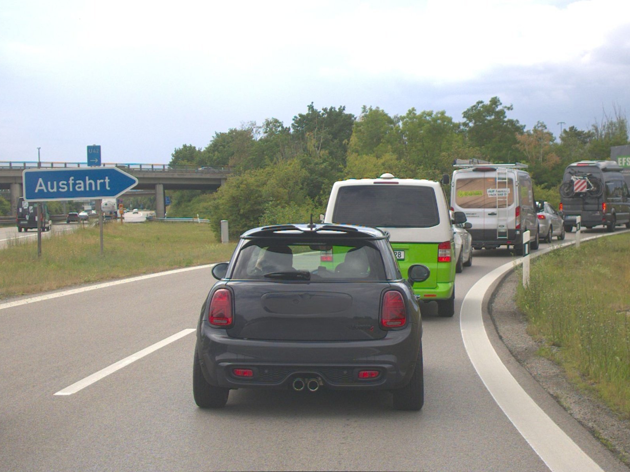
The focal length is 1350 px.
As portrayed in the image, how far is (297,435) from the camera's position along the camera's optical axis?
9.32 metres

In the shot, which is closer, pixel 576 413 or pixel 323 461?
pixel 323 461

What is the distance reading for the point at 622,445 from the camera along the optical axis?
9.32 meters

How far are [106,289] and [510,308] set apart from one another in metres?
7.40

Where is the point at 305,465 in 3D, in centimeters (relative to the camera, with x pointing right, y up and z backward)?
(-6, -138, -815)

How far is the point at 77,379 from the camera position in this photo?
12.2m

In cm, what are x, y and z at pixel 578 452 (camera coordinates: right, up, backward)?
(168, -138, -863)

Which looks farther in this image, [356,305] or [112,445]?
[356,305]

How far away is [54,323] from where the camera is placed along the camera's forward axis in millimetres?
17652

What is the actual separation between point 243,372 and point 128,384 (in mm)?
2318

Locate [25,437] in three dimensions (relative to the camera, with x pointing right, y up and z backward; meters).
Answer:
(-1.94, -1.34, -9.03)

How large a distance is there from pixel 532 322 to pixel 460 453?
34.4 ft

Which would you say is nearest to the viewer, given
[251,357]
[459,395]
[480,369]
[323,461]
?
[323,461]

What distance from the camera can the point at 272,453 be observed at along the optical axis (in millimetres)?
8619

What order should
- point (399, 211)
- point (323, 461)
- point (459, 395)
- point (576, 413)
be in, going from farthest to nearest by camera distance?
point (399, 211), point (459, 395), point (576, 413), point (323, 461)

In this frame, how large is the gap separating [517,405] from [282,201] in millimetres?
58354

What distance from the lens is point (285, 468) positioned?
8.07m

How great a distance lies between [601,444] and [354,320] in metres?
1.89

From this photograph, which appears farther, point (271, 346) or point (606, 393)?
point (606, 393)

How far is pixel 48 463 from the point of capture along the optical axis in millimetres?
8200

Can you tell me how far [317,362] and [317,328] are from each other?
0.24 m

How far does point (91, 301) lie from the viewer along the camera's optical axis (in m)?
21.4

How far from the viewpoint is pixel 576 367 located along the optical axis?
1344cm
